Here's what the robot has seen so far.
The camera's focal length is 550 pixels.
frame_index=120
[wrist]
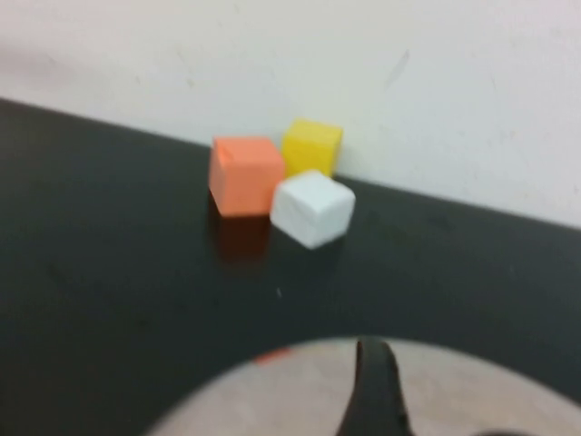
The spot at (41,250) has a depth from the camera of 0.278 m.
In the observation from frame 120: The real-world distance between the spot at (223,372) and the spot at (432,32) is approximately 0.241 m.
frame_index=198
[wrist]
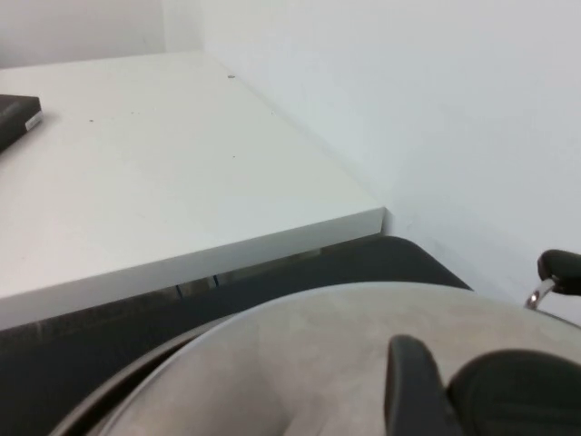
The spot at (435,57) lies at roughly 0.427 m from the camera.
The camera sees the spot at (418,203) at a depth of 0.484 m.
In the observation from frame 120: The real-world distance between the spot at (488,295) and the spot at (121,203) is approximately 0.215 m.
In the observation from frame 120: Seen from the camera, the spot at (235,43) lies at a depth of 0.370 m.
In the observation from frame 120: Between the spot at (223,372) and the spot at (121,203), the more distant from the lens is the spot at (121,203).
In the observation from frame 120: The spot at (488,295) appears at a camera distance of 0.302 m.
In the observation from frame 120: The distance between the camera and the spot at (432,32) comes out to 0.340 m.
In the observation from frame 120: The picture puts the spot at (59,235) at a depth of 0.291 m.
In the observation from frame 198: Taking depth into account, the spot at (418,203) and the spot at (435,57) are 0.124 m apart.
